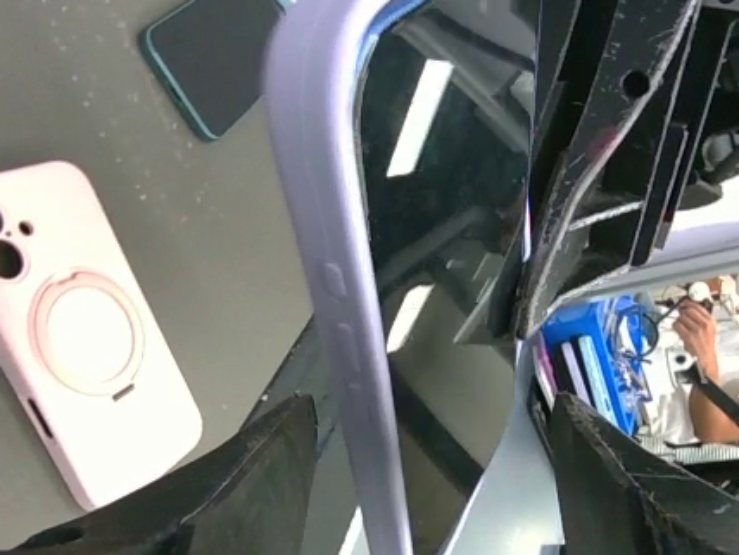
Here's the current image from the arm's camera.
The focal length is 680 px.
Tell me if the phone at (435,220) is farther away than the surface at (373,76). yep
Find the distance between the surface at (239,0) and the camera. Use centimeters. approx. 48.3 centimeters
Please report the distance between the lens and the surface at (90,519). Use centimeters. approx. 8.4 centimeters
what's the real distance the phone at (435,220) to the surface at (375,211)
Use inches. approx. 0.9 inches
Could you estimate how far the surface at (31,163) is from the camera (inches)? approx. 12.6 inches
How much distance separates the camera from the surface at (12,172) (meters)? approx. 0.297 meters
